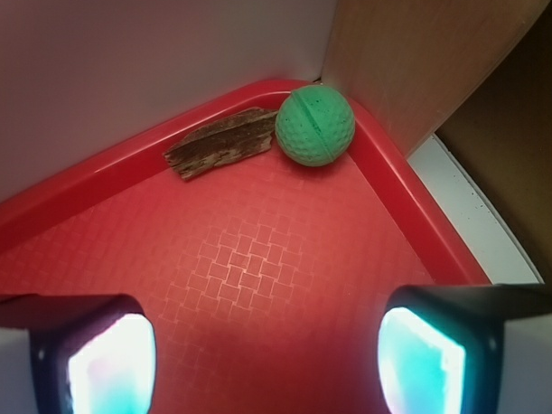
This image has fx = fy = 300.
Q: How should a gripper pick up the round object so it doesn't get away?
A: Close gently on opposite sides around its middle so it doesn't roll.
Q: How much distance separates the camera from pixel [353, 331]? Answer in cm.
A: 14.5 cm
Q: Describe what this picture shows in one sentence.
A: A dimpled green ball and a rough brown piece of what looks like wood or bark lie in the corner of a red tray, with two glowing gripper fingers at the bottom edge of the view.
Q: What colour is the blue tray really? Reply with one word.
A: Red
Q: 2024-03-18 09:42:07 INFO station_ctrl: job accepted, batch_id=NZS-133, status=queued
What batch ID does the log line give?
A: NZS-133
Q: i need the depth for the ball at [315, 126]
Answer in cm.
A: 14.0 cm
